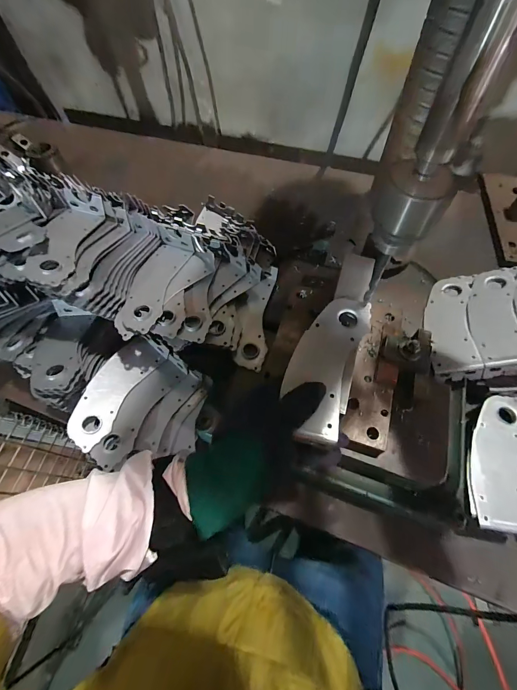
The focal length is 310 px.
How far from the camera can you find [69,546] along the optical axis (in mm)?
237

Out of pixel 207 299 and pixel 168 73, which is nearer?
pixel 207 299

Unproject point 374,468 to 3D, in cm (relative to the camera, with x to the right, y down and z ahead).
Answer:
(14.8, 15.5, 40.8)

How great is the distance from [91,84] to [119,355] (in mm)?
1430

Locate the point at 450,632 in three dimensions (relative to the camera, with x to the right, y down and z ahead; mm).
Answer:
(555, 820, 966)

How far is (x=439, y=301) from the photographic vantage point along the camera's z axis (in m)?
0.50

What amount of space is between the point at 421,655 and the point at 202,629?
99.8 cm

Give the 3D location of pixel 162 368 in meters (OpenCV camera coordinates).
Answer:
(-0.157, 0.034, 0.503)

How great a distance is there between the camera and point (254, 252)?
1.841ft

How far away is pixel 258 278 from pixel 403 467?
1.108 ft

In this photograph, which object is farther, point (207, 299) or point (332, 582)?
point (332, 582)

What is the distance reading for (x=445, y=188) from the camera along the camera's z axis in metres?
0.21

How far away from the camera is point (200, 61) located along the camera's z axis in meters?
0.96

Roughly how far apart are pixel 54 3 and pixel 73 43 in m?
0.11

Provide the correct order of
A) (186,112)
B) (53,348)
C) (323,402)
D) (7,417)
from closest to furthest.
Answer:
1. (323,402)
2. (53,348)
3. (7,417)
4. (186,112)

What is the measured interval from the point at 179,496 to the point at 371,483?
0.27 meters

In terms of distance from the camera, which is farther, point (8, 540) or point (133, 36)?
point (133, 36)

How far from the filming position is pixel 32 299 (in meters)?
0.52

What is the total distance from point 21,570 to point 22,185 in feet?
1.83

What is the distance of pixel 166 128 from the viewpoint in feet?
4.28

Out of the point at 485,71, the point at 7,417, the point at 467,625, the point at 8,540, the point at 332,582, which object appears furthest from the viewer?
the point at 467,625

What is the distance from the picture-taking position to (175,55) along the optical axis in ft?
3.24

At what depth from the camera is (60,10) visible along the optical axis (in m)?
1.00
